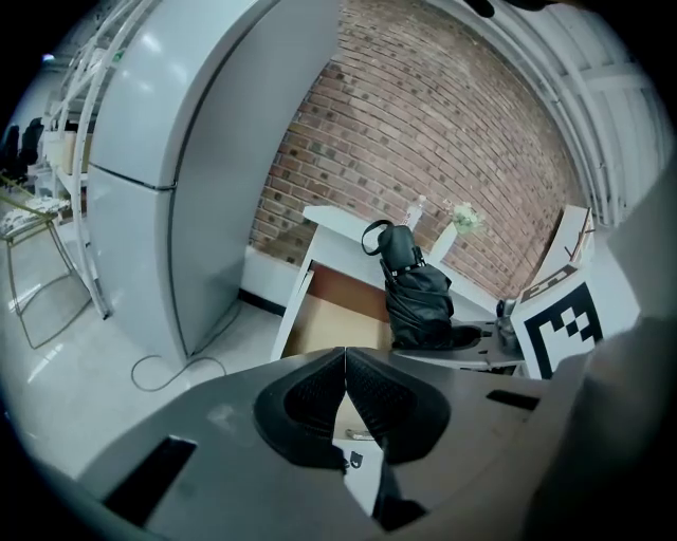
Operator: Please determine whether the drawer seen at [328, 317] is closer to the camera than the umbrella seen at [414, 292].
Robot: No
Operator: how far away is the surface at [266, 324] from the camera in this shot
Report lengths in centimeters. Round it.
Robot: Close to 84 centimeters.
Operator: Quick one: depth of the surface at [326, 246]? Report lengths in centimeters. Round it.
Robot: Roughly 29 centimeters.
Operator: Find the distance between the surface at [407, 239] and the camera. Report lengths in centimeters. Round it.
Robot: About 15 centimeters from the camera.
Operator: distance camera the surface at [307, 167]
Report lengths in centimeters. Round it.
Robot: It's roughly 67 centimeters from the lens.
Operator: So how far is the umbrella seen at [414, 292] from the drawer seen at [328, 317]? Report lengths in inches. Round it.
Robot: approx 11 inches
